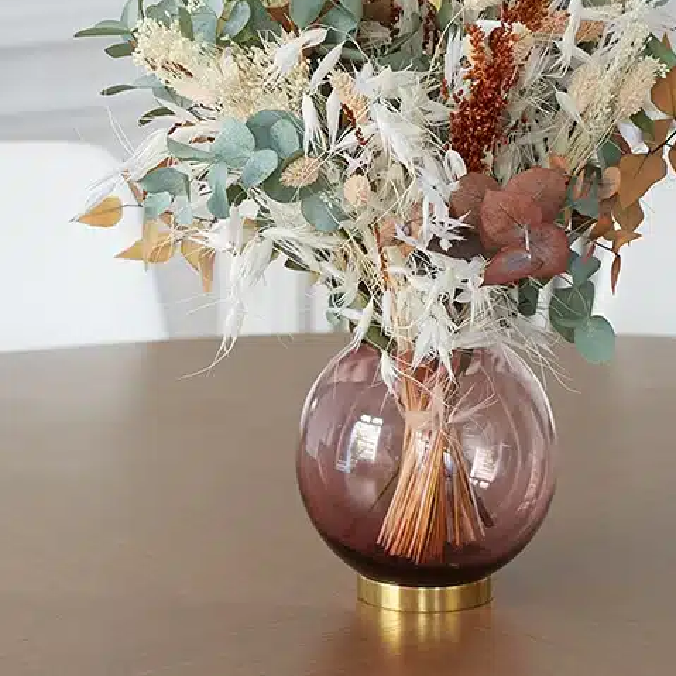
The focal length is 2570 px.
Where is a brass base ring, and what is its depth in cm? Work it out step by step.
Pixel: (424, 596)
Edges: (359, 594), (491, 596)
Span in the image = √((491 - 359)² + (596 - 594)²) = 132 px
True span ≈ 10.9 cm
Distance from the camera = focal length × true span / span in the image = 2570 × 10.9 / 132 = 212.2 cm
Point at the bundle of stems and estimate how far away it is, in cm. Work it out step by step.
Pixel: (431, 474)
Edges: (429, 369), (431, 562)
Span in the image = √((431 - 429)² + (562 - 369)²) = 193 px
True span ≈ 15.5 cm
Distance from the camera = focal length × true span / span in the image = 2570 × 15.5 / 193 = 206.4 cm
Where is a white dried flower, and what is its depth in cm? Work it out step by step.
Pixel: (638, 86)
Edges: (620, 116), (654, 59)
Span in the image = √((654 - 620)² + (116 - 59)²) = 66 px
True span ≈ 5.1 cm
Distance from the camera = focal length × true span / span in the image = 2570 × 5.1 / 66 = 198.6 cm
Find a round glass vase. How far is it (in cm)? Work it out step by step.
Pixel: (426, 474)
Edges: (350, 565), (522, 361)
Span in the image = √((522 - 350)² + (565 - 361)²) = 267 px
True span ≈ 21.5 cm
Distance from the camera = focal length × true span / span in the image = 2570 × 21.5 / 267 = 206.9 cm
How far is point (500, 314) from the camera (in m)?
2.039
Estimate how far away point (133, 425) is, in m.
2.692
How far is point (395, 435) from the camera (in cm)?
206.0
